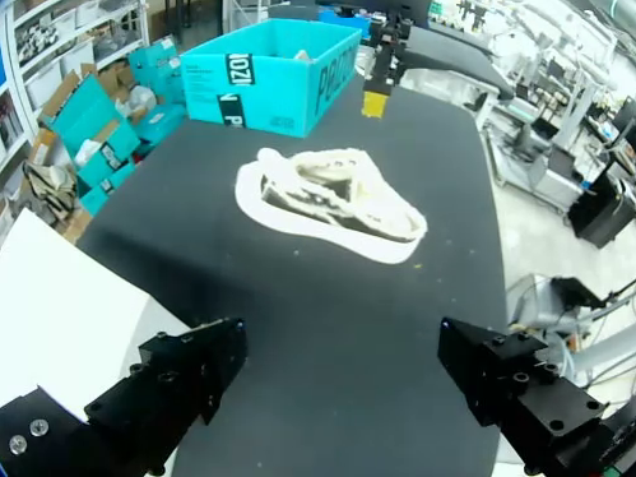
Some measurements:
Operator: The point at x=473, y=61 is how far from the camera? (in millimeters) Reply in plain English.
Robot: In this image, the depth of the point at x=473, y=61 is roughly 1166mm.
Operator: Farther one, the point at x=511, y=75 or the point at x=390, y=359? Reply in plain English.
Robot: Of the pair the point at x=511, y=75 and the point at x=390, y=359, the one farther out is the point at x=511, y=75.
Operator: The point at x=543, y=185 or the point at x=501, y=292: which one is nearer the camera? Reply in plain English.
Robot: Between the point at x=543, y=185 and the point at x=501, y=292, the one that comes first in depth is the point at x=501, y=292.
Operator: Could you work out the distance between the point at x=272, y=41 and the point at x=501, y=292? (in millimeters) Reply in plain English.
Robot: The direct distance between the point at x=272, y=41 and the point at x=501, y=292 works out to 865mm.
